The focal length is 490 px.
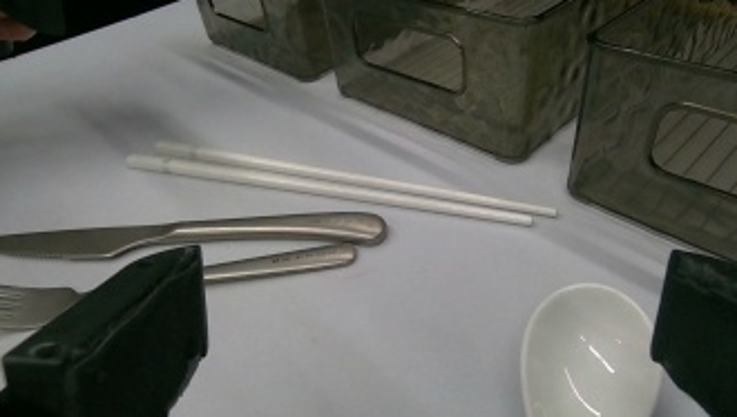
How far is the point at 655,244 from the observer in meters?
0.20

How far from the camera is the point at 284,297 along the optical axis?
210mm

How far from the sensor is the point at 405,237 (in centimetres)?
22.8

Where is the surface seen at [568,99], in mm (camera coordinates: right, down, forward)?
(108, -59, 262)

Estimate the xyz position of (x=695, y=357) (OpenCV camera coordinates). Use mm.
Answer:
(55, 25, 79)

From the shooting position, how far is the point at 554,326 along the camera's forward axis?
16.3cm

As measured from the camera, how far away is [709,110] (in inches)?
6.54

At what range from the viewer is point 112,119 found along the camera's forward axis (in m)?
0.37

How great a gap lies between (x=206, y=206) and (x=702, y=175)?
252 mm

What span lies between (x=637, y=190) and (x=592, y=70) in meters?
0.06

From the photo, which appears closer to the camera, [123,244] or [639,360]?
[639,360]

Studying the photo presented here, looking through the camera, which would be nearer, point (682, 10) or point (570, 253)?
point (570, 253)

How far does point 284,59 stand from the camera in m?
0.37

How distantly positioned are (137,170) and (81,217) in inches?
1.79

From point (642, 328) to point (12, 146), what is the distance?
1.345 ft

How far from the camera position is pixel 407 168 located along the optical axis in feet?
0.88

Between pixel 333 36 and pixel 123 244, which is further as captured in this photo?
pixel 333 36

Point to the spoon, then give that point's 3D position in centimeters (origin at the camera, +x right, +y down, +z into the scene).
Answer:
(588, 389), at (6.9, 5.7, 14.9)
